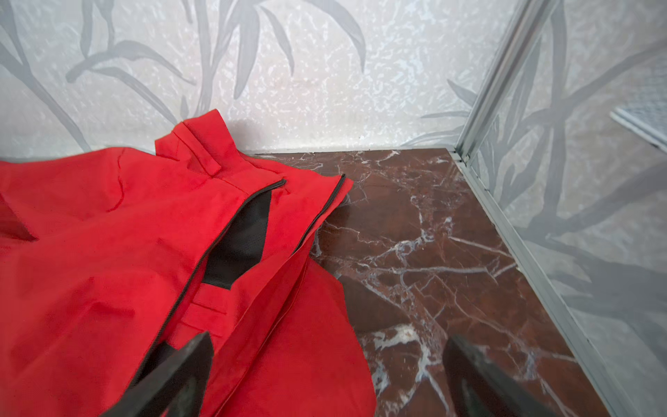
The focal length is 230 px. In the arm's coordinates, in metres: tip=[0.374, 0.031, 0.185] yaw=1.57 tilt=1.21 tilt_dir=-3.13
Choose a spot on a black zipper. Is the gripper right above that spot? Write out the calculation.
Black zipper: at (281, 183)
Where the gripper would land: (327, 395)
Gap right in the picture: about -0.067 m
Gap up in the picture: about 0.252 m
Picture right, in the arm's axes = (cos(yaw), sin(yaw)) = (cos(1.57), sin(1.57)) = (0.001, 1.000)
Picture up, in the arm's axes = (-sin(yaw), cos(yaw)) = (-1.000, 0.001)
Move = gap right * picture right + gap up * picture up = -0.067 * (0.001, 1.000) + 0.252 * (-1.000, 0.001) = (-0.252, -0.067) m
Goal = tip + move = (0.374, 0.031) + (-0.252, -0.067) = (0.122, -0.036) m
Length of the move = sqrt((-0.252)^2 + (-0.067)^2) = 0.261 m
Lined up (within 0.02 m)? 0.261 >= 0.02, so no
